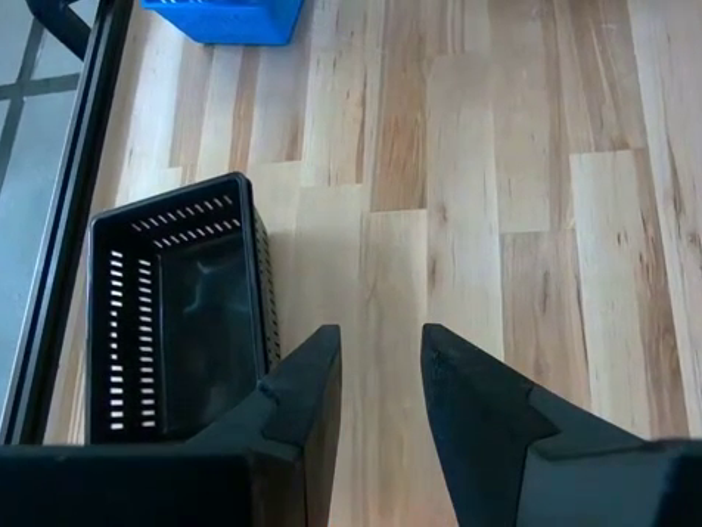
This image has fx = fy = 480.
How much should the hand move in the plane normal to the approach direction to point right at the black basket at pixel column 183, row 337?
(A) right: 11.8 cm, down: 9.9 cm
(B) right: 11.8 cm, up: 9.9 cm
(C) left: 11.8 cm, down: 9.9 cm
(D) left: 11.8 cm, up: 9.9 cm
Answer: (C)
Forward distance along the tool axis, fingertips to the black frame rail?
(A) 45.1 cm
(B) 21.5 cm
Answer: (B)
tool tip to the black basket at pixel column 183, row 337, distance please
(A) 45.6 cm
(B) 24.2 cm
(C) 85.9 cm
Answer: (B)
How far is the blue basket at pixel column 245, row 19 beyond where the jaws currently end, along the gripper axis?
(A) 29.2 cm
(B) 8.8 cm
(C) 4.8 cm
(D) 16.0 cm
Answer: (A)
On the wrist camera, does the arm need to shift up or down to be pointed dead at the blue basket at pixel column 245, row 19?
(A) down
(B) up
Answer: (B)
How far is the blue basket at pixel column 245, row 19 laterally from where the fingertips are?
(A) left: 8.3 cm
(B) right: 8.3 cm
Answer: (A)
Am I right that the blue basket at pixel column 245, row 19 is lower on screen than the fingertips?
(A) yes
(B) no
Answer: (B)
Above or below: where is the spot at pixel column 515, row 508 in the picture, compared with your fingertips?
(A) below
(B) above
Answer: (A)
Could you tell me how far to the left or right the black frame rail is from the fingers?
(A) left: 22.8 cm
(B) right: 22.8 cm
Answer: (A)
